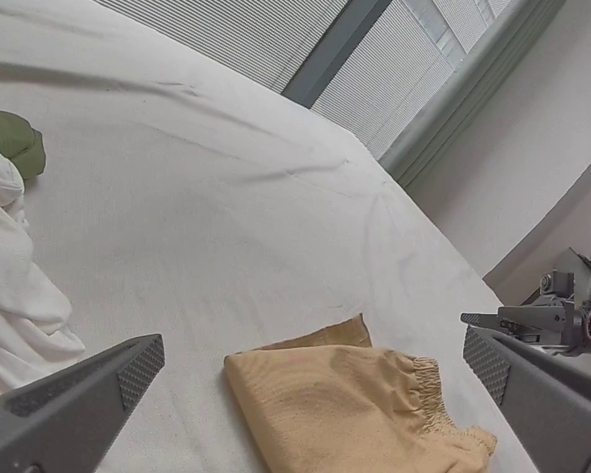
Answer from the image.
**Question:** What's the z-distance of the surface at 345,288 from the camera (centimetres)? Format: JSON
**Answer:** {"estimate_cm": 47.9}

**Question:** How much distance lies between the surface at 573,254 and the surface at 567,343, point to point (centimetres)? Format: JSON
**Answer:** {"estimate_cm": 212.3}

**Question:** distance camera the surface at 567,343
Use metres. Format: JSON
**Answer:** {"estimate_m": 0.285}

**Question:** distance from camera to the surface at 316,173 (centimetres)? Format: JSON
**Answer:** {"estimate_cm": 77.0}

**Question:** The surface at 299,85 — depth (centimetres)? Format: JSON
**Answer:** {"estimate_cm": 136.6}

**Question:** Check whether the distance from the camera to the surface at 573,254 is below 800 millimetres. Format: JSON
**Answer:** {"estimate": false}

